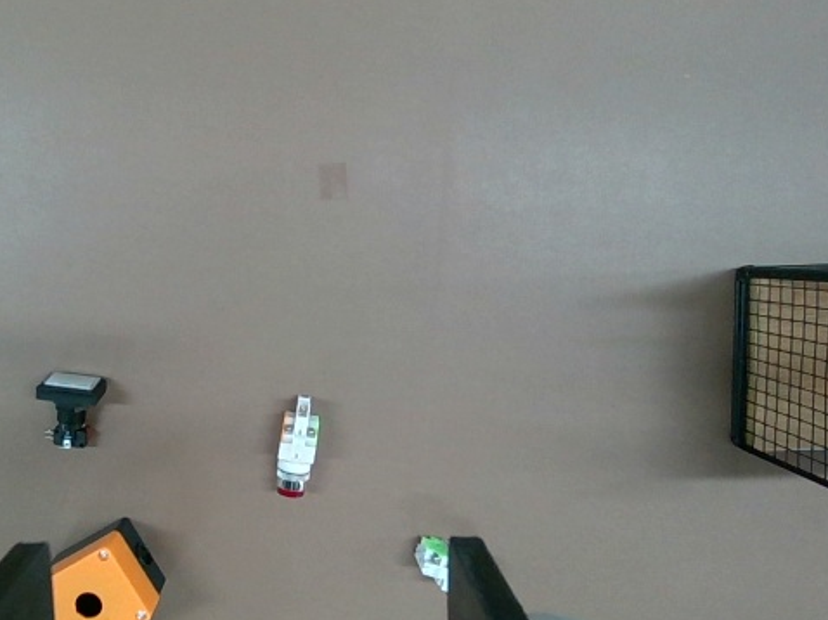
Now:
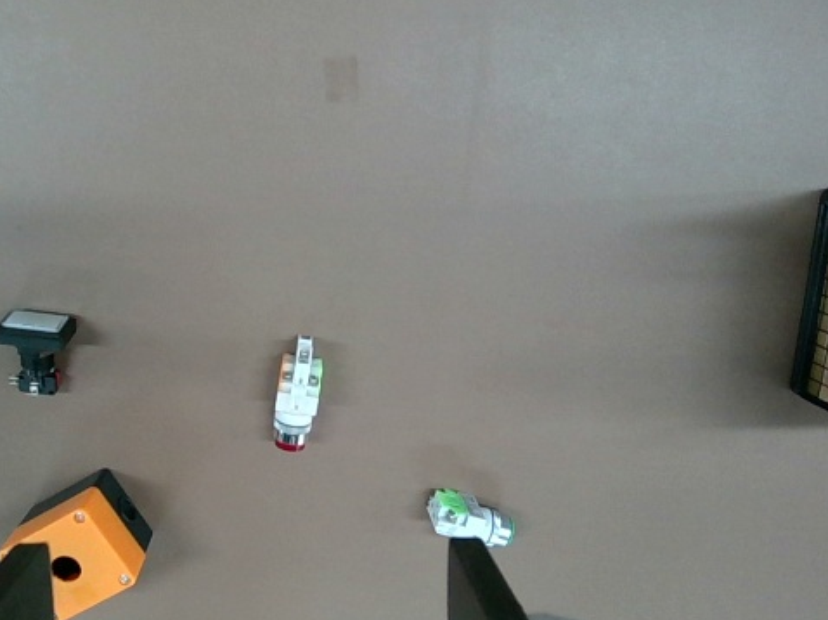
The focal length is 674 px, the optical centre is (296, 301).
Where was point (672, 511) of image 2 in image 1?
[637, 557]
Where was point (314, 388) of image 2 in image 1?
[312, 439]
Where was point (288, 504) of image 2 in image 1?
[289, 551]
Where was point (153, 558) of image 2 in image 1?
[166, 602]
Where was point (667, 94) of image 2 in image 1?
[600, 191]
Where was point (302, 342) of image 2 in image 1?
[301, 399]
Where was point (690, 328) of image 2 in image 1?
[637, 387]
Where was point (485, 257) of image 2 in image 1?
[457, 326]
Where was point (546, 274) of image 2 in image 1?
[510, 341]
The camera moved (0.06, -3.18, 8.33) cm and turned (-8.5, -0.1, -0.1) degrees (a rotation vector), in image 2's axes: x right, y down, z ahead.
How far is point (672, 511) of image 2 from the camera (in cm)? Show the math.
Match in image 1: (637, 557)
Lens distortion: small
Corrected for the turn = (637, 557) rotated by (8.5, 0.1, 0.1) degrees = (623, 449)
Parallax in y = 449 − 511 = -62 px
Pixels from centre = 449 − 301 = 148 px
Depth = (focal length × move down − pixels from centre × move ahead) ÷ parallax = (674 × (-3.18) − 148 × 8.33) ÷ (-62) = (-2143.32 − 1232.84) ÷ (-62) = -3376.16 ÷ (-62) = 54.5 cm
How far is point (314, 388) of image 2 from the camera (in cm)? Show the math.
Match in image 1: (312, 439)
Lens distortion: small
Corrected for the turn = (312, 439) rotated by (8.5, 0.1, 0.1) degrees = (313, 337)
Parallax in y = 337 − 388 = -51 px
Pixels from centre = 337 − 301 = 36 px
Depth = (focal length × move down − pixels from centre × move ahead) ÷ parallax = (674 × (-3.18) − 36 × 8.33) ÷ (-51) = (-2143.32 − 299.88) ÷ (-51) = -2443.2 ÷ (-51) = 47.9 cm
